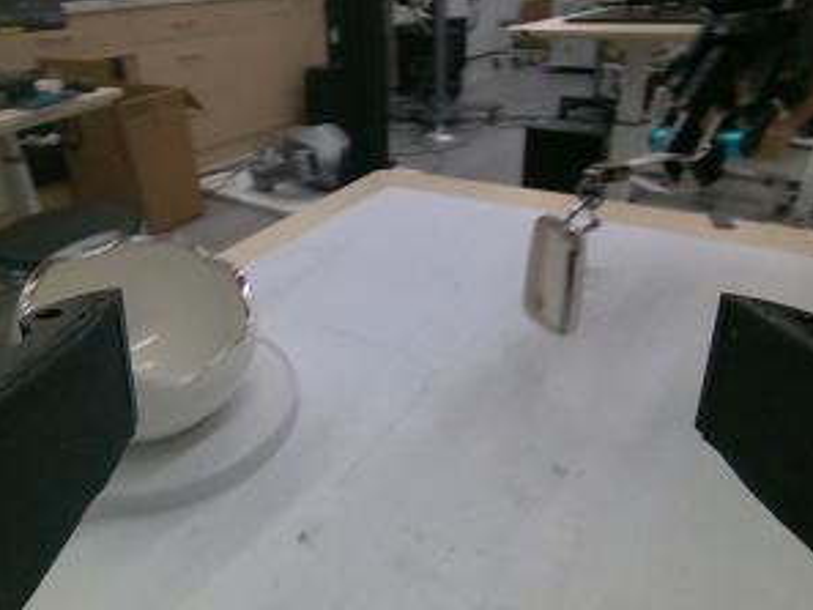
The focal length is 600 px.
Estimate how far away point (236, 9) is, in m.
2.833
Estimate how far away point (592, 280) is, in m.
0.526
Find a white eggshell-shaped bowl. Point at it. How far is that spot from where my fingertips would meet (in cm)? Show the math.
Where the fingertips would meet: at (406, 321), depth ≈ 11.4 cm
White eggshell-shaped bowl: at (187, 302), depth ≈ 38.8 cm
Forward = object depth - fingertip depth = 38.8 - 11.4 = 27.4 cm
Right of the fingertips ≈ -12.0 cm
Down from the fingertips ≈ 0.6 cm
Distance = sqrt(forward^2 + right^2 + down^2) = sqrt(27.4^2 + (-12.0)^2 + 0.6^2) = 29.9 cm
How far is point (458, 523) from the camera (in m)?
0.303
